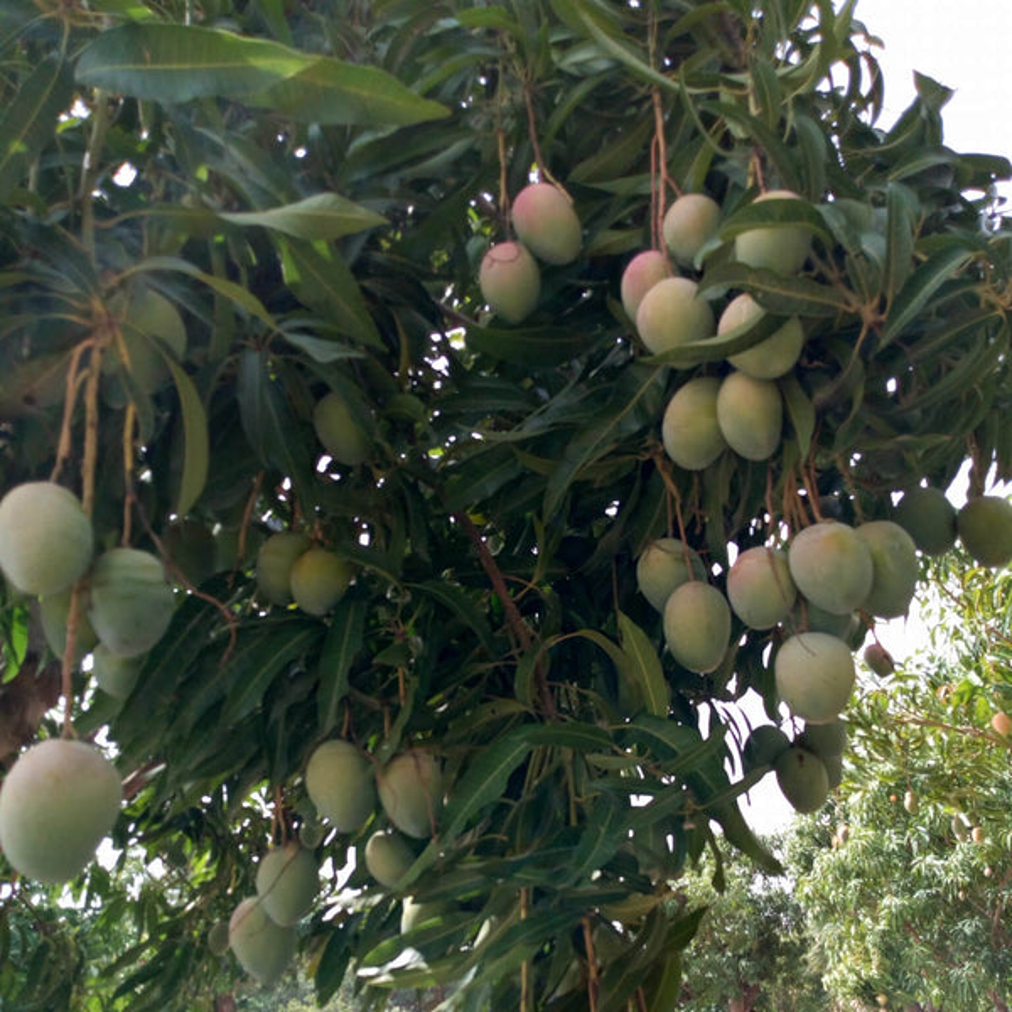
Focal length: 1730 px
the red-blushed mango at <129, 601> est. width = 0.08 meters
